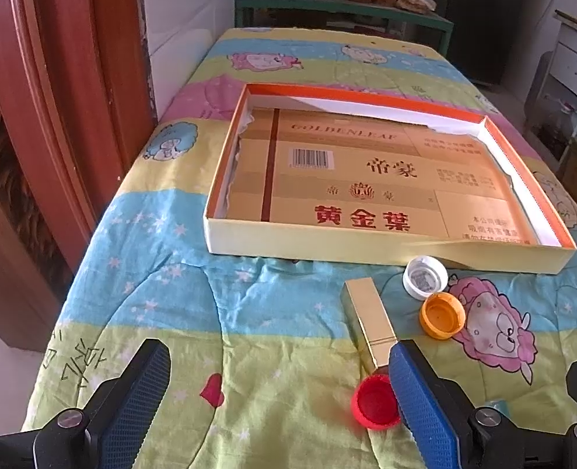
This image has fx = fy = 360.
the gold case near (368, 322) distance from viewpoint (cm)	20.0
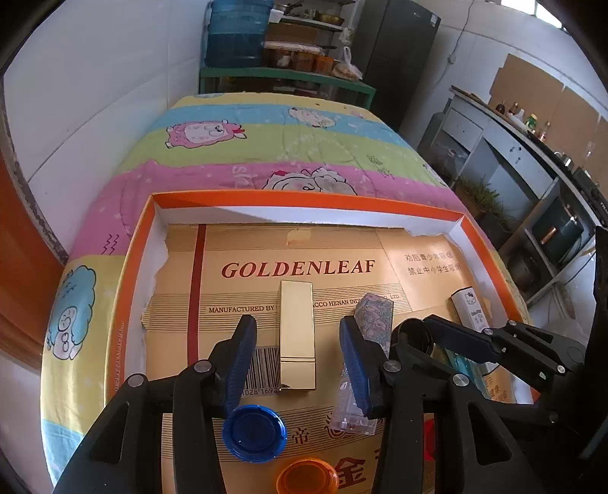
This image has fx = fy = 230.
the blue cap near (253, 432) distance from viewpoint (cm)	8.9
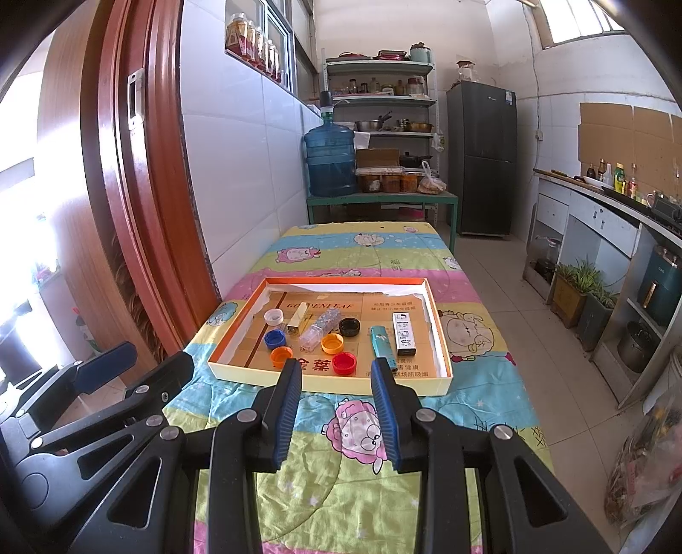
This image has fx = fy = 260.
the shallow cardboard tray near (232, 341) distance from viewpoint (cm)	36.5
